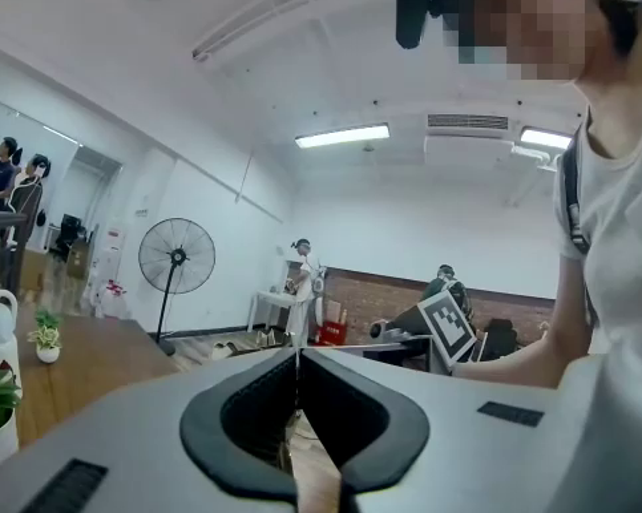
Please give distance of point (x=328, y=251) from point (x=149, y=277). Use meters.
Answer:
Somewhere around 2.71 meters.
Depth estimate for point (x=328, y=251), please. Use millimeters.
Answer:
3543 millimeters from the camera.
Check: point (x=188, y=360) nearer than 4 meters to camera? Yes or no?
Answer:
yes
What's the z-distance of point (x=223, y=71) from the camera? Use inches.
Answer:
It's about 70 inches away.
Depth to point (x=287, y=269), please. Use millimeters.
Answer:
That's 3841 millimeters.
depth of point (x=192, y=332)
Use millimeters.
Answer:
Looks like 2208 millimeters.
